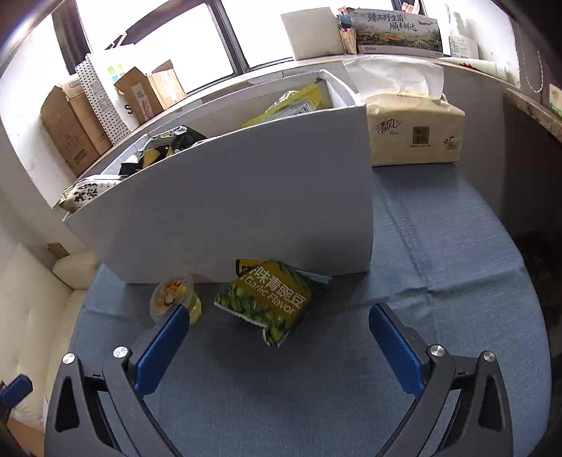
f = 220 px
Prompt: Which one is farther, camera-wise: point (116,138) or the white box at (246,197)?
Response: point (116,138)

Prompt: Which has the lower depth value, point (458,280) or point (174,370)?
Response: point (458,280)

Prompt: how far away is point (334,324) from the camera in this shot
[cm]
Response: 13.7

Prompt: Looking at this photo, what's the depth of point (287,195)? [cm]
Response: 10.7

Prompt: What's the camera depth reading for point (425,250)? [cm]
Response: 14.7

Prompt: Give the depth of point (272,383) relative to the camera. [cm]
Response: 12.2

